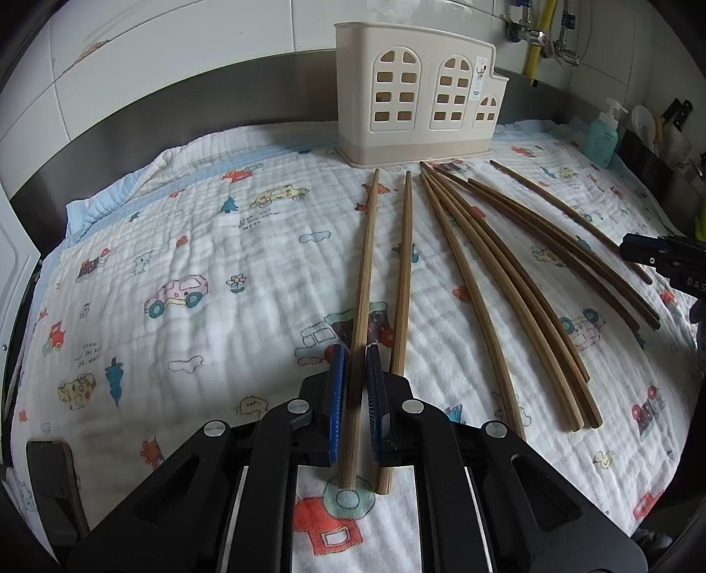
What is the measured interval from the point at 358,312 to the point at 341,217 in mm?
82

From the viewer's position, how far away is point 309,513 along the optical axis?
8.0 cm

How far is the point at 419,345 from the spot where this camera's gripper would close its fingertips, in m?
0.03

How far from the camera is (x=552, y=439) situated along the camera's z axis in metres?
0.09

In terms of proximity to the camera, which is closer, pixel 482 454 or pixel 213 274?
pixel 482 454

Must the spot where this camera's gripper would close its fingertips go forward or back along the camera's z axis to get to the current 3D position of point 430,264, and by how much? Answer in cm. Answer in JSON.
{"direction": "forward", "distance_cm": 3.5}

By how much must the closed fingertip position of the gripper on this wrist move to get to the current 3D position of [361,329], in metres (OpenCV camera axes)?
(0.003, -0.013, 0.003)

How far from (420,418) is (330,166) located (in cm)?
23.6

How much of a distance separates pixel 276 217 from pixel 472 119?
0.746 ft

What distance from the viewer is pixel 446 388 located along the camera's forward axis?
11.7 cm

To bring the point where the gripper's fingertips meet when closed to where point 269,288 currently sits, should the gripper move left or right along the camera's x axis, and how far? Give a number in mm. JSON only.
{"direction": "left", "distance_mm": 50}

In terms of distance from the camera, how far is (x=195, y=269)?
162 millimetres

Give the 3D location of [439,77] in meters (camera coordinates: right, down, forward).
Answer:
(0.075, -0.186, 0.183)

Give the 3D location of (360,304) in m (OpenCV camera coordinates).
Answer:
(0.002, 0.010, 0.142)

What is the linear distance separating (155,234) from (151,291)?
70 mm

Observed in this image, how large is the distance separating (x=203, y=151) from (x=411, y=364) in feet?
0.97

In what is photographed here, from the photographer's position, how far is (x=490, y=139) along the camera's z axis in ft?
0.89

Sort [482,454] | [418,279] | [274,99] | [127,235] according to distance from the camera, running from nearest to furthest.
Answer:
[482,454] < [418,279] < [127,235] < [274,99]

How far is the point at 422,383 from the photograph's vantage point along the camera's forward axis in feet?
0.39

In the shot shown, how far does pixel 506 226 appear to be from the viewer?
191 millimetres

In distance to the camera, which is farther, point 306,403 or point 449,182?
point 449,182

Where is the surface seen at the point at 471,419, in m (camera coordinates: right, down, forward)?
(0.053, 0.062, 0.107)

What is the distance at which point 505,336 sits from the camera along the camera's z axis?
13.3cm

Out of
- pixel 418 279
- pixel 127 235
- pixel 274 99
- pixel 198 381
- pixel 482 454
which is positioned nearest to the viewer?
pixel 482 454

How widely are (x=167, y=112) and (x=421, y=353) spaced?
35.0 centimetres

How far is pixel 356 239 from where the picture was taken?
0.581 feet
